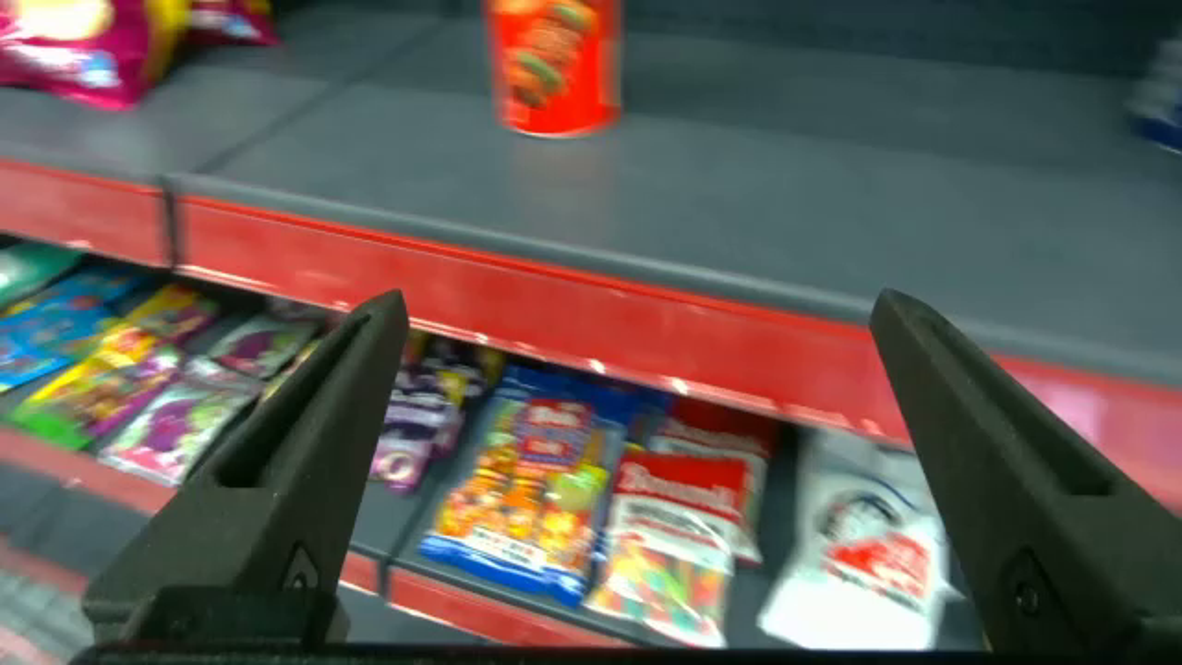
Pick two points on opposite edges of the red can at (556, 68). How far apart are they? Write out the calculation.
Actual span ~ 6.5 cm
Opposite edges: (494, 68), (617, 68)
Span in pixels = 617 - 494 = 123 px
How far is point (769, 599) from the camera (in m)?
0.57
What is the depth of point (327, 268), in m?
0.28
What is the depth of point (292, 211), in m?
0.28
